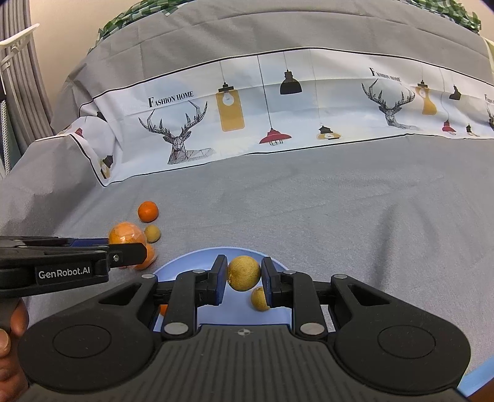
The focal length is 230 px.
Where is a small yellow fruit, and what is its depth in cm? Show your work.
Position in the image: (244, 270)
Endpoints: (244, 255), (244, 291)
Apparent size = 291 - 255 = 36 px
True size ≈ 2.2 cm
Distance from the camera = focal length * true size / apparent size = 230 * 2.2 / 36 = 14.1 cm
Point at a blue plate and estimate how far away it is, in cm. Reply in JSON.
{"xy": [235, 310], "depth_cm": 23.4}
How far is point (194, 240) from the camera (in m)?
0.338
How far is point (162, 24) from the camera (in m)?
0.467
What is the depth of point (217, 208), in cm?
38.6
